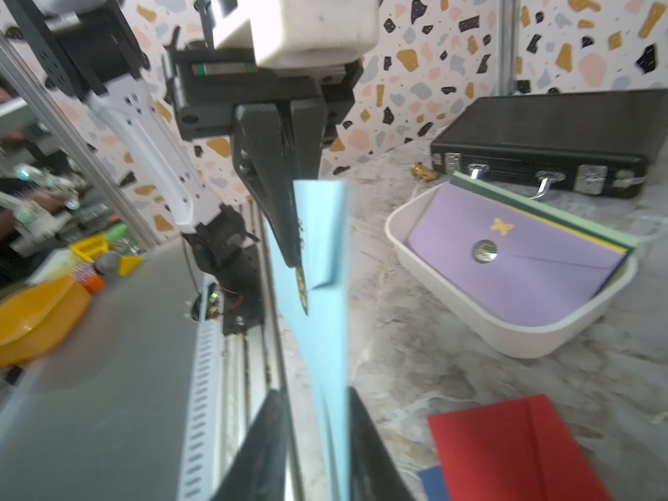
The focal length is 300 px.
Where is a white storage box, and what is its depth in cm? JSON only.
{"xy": [522, 342], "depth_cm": 28.0}
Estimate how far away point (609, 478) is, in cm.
22.8
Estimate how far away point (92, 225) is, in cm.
112.0
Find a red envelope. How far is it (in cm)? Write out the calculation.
Location: (510, 453)
Edge pixels: (443, 473), (579, 446)
Size in pixels = sqrt((579 - 443)**2 + (473 - 446)**2) = 139 px
Actual size ~ 11.1 cm
Depth = focal length * actual size / size in pixels = 300 * 11.1 / 139 = 24.0 cm
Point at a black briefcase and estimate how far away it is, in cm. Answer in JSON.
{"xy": [581, 141], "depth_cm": 42.6}
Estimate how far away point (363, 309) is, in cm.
42.2
